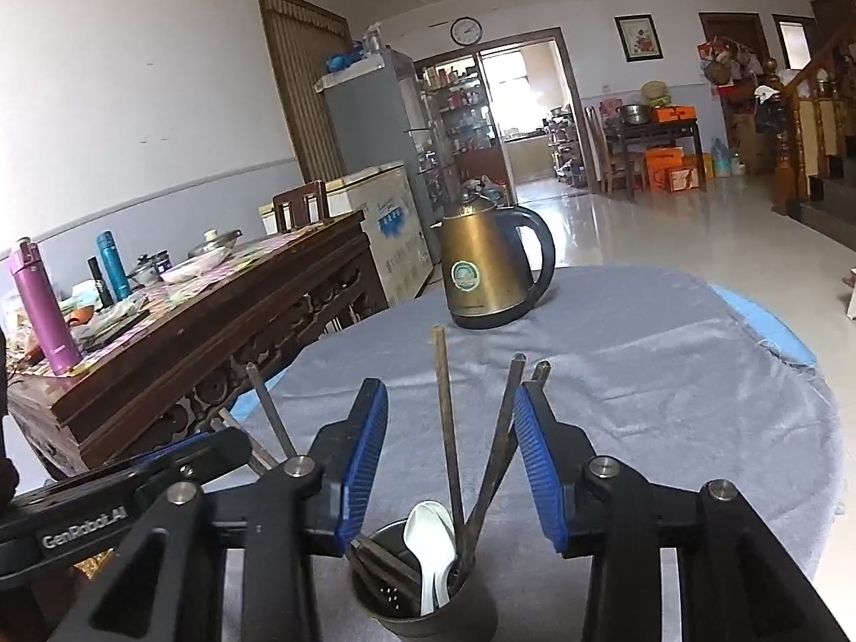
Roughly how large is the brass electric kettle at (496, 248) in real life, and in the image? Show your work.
Actual span: about 20.3 cm
Opposite edges: (493, 205), (503, 325)
Span in pixels = sqrt((503 - 493)^2 + (325 - 205)^2) = 120 px
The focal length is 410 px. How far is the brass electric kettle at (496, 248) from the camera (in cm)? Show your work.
Depth = focal length * actual span / span in pixels = 410 * 20.3 / 120 = 69.4 cm
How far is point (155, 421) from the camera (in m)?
0.459
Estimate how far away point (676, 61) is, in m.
3.719
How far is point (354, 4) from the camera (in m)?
3.485
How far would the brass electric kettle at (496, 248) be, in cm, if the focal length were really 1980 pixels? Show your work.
Depth = focal length * actual span / span in pixels = 1980 * 20.3 / 120 = 334.9 cm
